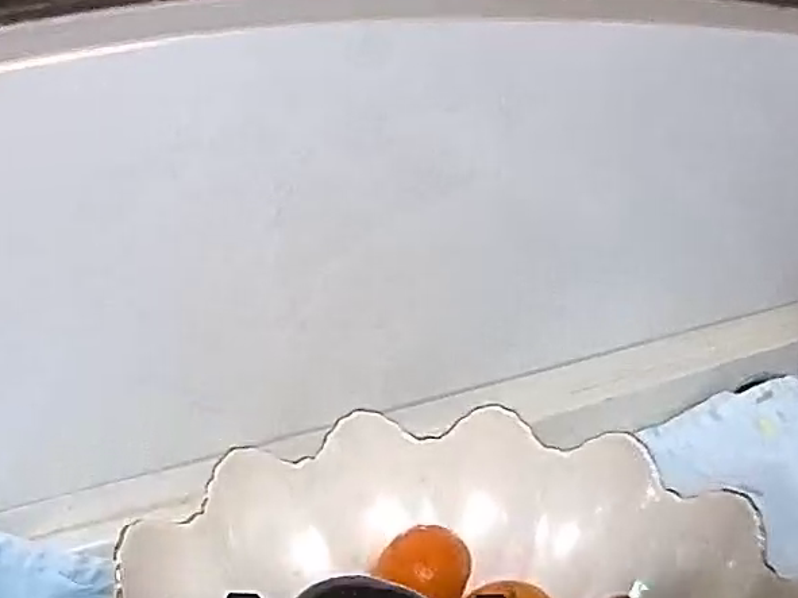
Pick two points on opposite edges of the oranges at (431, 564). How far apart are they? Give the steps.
Physical size ≈ 3.7 cm
Edges: (391, 541), (467, 585)
Apparent size = √((467 − 391)² + (585 − 541)²) = 88 px
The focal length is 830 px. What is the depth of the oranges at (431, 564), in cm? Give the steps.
Distance from the camera = focal length × physical size / apparent size = 830 × 3.7 / 88 = 34.9 cm
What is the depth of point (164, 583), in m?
0.317
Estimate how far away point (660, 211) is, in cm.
41.5
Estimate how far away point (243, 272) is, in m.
0.333
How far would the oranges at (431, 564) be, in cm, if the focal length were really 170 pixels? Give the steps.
Distance from the camera = focal length × physical size / apparent size = 170 × 3.7 / 88 = 7.1 cm
